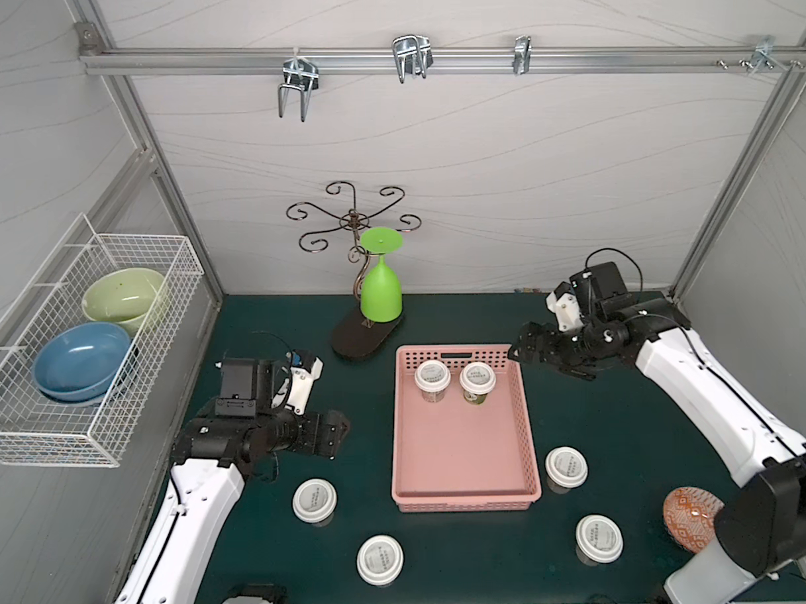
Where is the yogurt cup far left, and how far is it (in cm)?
(433, 376), 99.2 cm
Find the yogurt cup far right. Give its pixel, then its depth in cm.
(477, 378), 99.7 cm
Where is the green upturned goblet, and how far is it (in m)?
(379, 306), 0.932 m
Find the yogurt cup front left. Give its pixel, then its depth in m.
(379, 560), 0.765 m
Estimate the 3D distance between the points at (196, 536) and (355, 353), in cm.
65.8
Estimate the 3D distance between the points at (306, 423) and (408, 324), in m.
0.529
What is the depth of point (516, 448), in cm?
95.8
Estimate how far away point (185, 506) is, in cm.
47.1
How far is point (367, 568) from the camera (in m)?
0.751
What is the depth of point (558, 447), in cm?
87.9
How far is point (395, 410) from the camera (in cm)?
92.5
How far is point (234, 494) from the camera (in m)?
0.516
